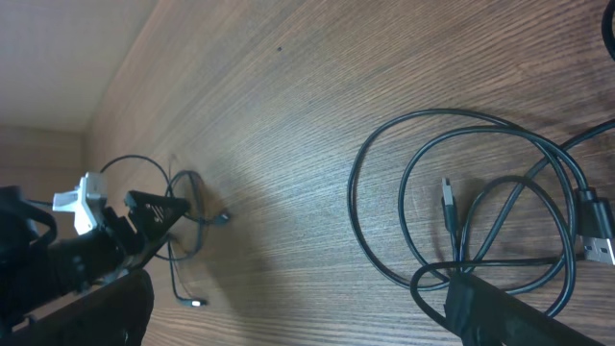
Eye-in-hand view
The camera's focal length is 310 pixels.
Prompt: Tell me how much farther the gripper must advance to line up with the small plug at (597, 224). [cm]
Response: 4.4 cm.

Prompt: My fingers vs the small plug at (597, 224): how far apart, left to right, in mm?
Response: 130 mm right.

